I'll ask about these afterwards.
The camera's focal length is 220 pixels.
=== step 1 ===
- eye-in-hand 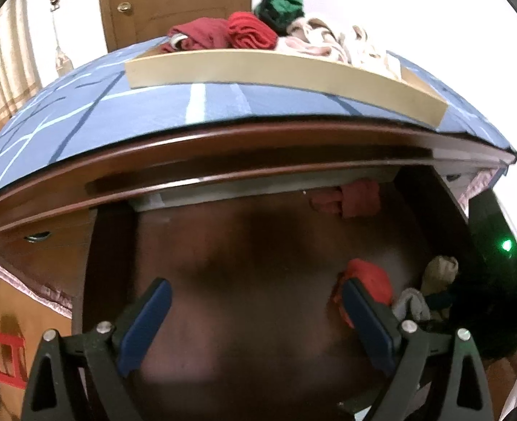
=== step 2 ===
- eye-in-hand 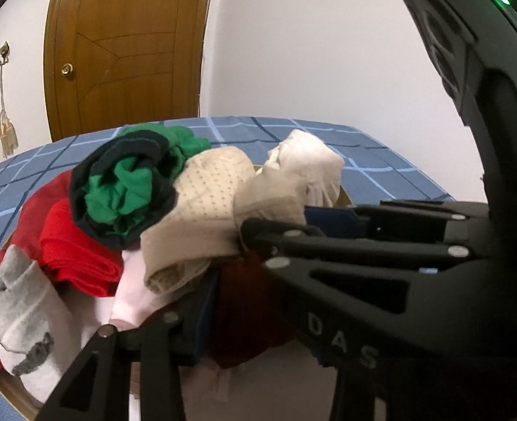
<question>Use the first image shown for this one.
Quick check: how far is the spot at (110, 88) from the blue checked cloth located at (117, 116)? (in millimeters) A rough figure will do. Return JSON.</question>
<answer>{"value_mm": 99}</answer>
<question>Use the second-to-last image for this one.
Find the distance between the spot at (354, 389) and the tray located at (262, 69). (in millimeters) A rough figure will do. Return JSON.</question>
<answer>{"value_mm": 307}</answer>
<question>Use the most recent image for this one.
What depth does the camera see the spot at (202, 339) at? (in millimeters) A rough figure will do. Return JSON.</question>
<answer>{"value_mm": 69}</answer>
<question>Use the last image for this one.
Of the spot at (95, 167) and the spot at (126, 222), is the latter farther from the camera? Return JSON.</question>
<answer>{"value": true}</answer>
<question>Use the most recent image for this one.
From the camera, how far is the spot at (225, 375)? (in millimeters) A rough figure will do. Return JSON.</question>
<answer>{"value_mm": 94}</answer>
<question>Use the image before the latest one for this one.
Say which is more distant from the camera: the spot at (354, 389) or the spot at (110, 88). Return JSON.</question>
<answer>{"value": "spot at (110, 88)"}</answer>
